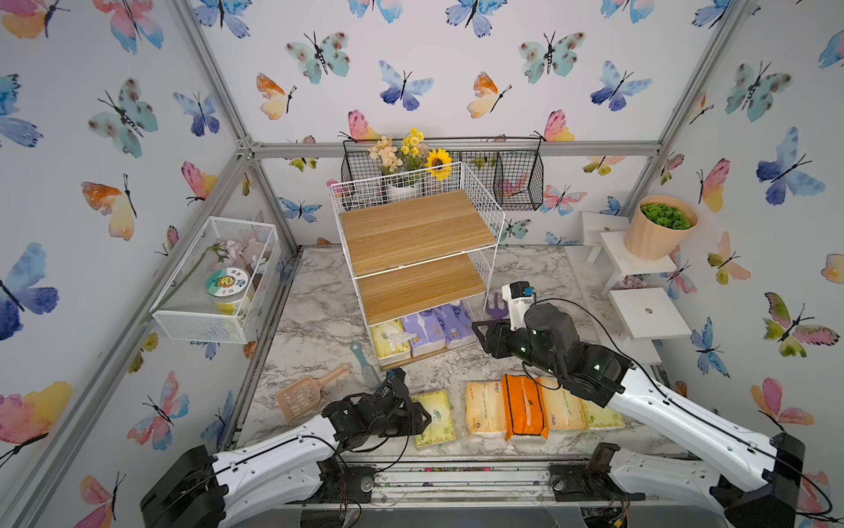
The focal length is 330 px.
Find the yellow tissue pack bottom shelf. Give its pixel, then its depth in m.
(391, 339), 0.909 m
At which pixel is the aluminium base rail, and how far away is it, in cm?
(527, 486), 75.9 cm
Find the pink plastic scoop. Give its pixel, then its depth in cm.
(304, 395), 88.8 cm
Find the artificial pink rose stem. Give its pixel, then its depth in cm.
(251, 254), 80.0 cm
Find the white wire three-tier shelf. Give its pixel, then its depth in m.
(423, 241), 0.669 m
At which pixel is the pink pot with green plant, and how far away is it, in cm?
(658, 226), 79.0 cm
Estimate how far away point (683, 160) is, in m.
0.896
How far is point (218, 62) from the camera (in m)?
0.798
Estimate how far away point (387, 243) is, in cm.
66.8
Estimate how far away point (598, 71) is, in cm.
82.3
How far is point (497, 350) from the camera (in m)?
0.615
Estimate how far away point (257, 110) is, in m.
0.887
